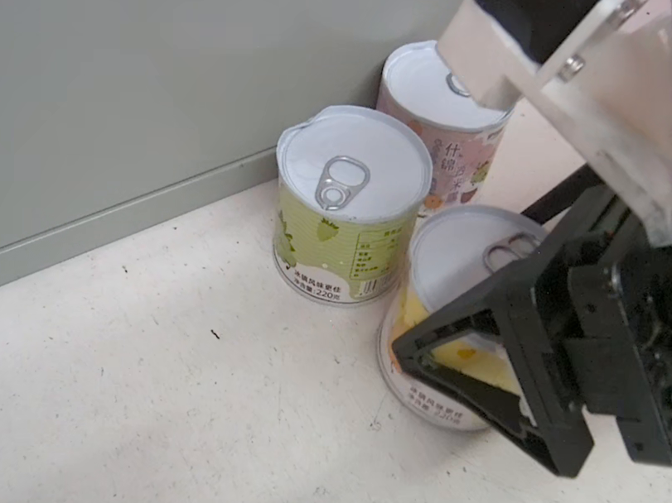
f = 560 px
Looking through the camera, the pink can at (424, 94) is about 29.8 cm away.
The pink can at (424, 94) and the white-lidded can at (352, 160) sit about 6.6 cm from each other.
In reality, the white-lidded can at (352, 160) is 6.3 cm wide.
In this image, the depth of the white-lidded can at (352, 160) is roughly 26.5 cm.
